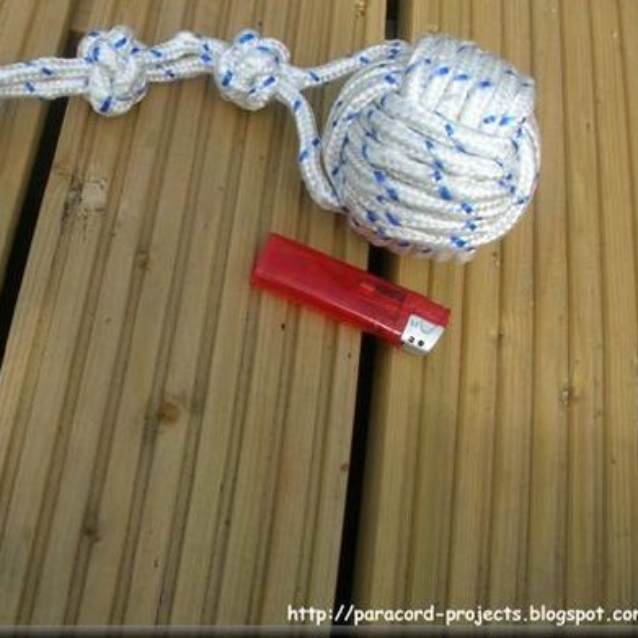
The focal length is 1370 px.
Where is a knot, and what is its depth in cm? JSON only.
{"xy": [434, 147], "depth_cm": 52.8}
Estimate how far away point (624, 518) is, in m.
0.552
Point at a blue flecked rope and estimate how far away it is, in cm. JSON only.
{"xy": [364, 163], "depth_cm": 54.8}
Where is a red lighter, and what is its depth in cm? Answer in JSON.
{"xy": [350, 294], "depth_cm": 56.4}
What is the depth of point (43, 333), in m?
0.560
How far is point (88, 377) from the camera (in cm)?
55.4
